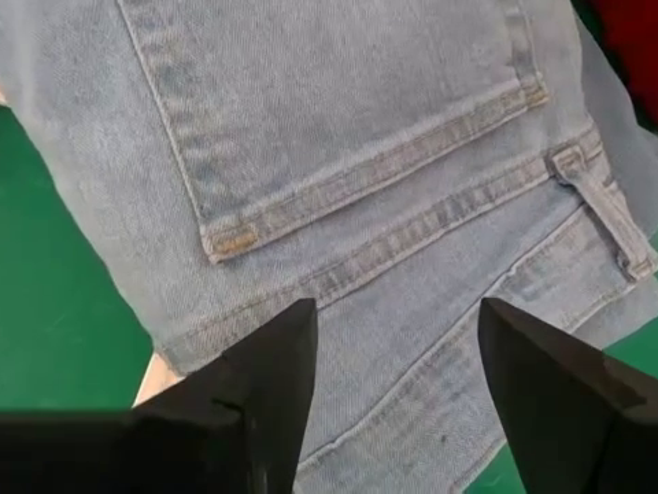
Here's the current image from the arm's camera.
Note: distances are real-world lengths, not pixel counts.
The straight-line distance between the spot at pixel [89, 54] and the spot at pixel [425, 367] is 0.148m.
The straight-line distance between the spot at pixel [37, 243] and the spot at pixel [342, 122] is 0.124m.
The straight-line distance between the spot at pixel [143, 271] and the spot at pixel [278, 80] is 0.077m.
